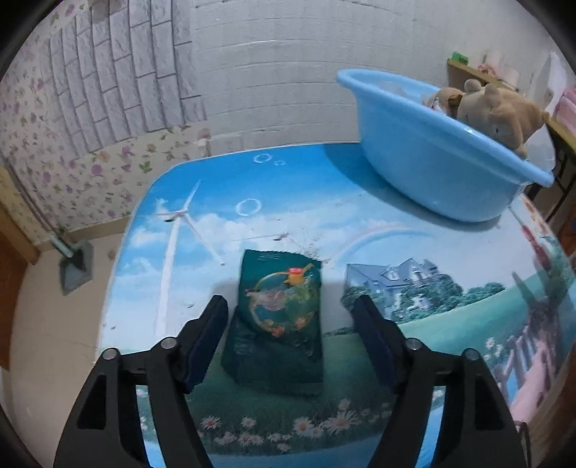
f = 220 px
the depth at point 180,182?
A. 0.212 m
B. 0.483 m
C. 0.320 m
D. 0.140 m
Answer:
A.
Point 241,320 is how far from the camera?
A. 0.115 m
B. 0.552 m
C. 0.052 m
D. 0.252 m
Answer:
A.
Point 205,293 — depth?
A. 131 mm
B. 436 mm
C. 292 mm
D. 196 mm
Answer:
A.
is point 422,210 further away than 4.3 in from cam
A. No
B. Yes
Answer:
B.
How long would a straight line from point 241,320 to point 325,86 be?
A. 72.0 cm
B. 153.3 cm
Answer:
A.
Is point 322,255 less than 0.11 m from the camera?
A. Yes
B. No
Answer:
B.
